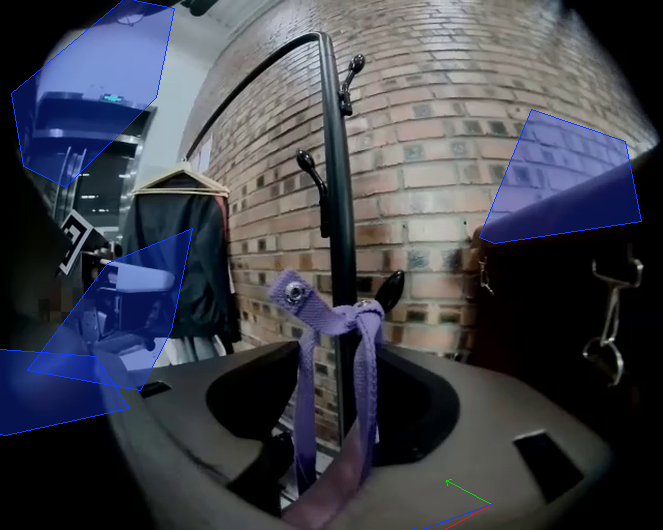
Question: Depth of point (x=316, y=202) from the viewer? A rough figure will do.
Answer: approx. 421mm

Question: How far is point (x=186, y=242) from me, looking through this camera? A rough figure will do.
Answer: approx. 525mm

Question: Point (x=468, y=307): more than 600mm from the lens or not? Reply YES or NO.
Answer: NO

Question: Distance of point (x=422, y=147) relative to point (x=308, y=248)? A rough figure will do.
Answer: approx. 394mm

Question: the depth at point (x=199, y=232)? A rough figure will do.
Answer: approx. 545mm

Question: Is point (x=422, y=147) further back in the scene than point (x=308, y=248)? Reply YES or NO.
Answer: NO

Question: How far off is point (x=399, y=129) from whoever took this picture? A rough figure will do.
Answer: approx. 296mm

